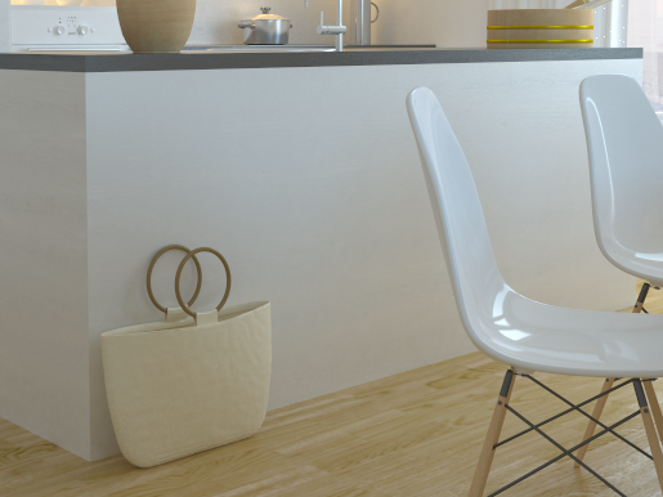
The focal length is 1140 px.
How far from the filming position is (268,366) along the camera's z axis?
2.89 meters

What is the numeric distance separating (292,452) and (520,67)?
1563 millimetres

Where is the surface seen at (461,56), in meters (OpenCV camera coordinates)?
(0.39, -0.58, 3.47)

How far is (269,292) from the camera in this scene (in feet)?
9.94

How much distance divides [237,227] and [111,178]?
16.5 inches

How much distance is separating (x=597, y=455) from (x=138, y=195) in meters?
1.25

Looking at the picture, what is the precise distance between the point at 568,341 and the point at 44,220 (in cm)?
129

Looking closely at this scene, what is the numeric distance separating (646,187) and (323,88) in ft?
2.82

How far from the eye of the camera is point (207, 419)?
8.98ft

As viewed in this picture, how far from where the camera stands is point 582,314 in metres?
2.21

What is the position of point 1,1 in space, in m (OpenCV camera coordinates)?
(-1.28, -0.95, 4.28)

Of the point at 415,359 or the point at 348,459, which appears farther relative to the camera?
the point at 415,359

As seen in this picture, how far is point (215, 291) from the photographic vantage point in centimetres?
289

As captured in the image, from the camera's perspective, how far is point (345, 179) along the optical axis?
3.18 metres

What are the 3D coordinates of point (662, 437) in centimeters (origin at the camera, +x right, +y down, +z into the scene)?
(59, 34, 217)

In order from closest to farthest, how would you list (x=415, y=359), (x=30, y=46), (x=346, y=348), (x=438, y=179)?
(x=438, y=179) → (x=346, y=348) → (x=415, y=359) → (x=30, y=46)

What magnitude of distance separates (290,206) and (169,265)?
1.37ft

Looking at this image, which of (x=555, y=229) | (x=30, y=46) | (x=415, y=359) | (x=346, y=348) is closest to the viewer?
(x=346, y=348)

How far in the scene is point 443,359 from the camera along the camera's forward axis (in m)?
3.59

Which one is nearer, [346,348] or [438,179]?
[438,179]

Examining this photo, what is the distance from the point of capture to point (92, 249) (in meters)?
2.60

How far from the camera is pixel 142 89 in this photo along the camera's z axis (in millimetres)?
2640

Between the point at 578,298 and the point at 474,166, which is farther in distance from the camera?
the point at 578,298
